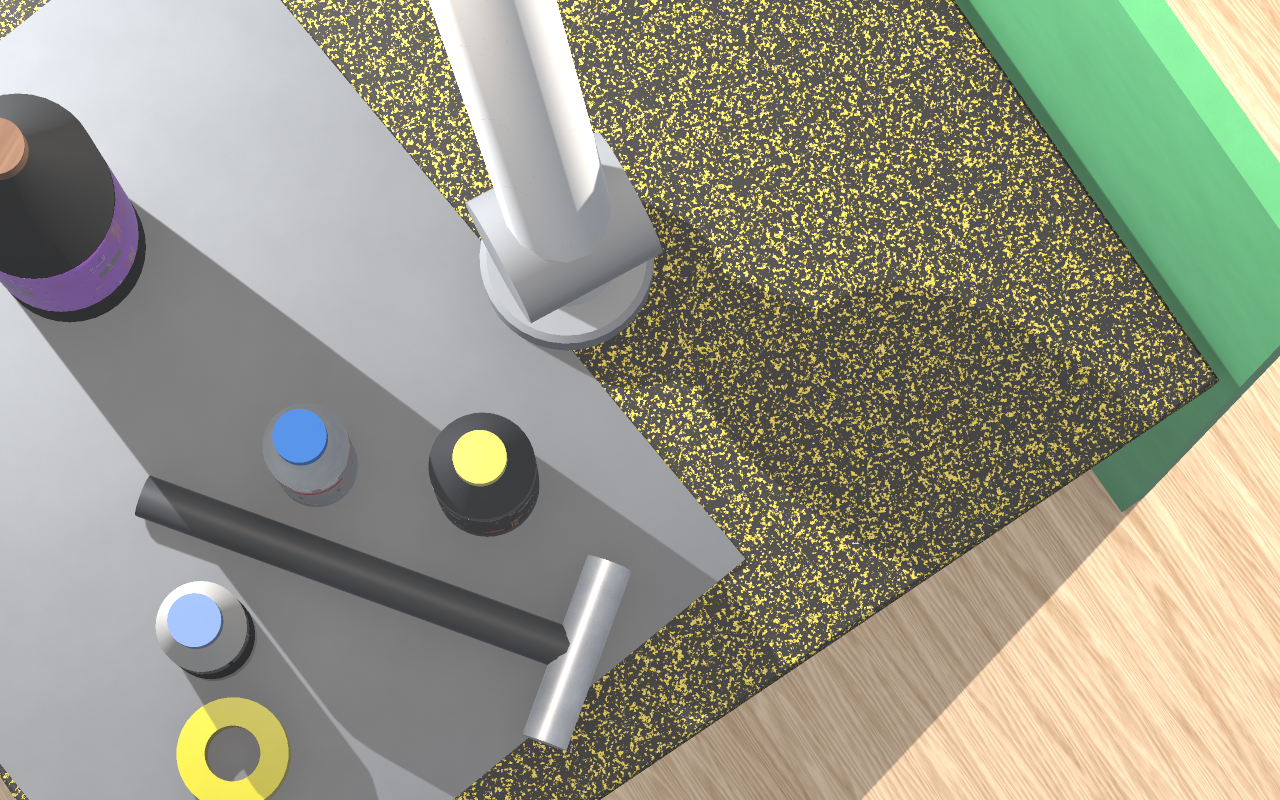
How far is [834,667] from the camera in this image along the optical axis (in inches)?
128.66

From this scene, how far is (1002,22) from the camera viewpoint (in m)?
2.62

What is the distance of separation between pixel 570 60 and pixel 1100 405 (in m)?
0.51

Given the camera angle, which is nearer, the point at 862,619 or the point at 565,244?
the point at 565,244

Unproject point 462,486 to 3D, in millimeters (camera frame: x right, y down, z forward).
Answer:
(-99, 48, 2504)

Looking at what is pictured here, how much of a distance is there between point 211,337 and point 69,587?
0.549ft

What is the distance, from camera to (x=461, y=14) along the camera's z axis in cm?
212.3

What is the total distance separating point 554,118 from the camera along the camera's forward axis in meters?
2.28

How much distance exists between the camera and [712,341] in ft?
8.63

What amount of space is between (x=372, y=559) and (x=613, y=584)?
140mm

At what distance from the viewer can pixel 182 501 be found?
8.499 feet

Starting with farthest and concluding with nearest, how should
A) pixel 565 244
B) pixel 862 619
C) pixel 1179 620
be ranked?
pixel 1179 620 > pixel 862 619 > pixel 565 244

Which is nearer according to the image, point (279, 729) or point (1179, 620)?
point (279, 729)

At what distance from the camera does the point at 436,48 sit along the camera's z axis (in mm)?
2654

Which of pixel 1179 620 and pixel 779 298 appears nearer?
pixel 779 298

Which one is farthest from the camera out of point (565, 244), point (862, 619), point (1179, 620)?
point (1179, 620)

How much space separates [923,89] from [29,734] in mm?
644

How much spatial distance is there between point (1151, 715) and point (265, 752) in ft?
2.96

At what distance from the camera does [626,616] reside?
8.551ft

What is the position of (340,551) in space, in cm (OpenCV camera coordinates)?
(-17.2, 8.7, 258.8)

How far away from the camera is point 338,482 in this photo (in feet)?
8.38

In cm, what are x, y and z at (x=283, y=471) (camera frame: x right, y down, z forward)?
(-19.9, 4.0, 251.1)

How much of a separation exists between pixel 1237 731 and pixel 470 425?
94.1 cm
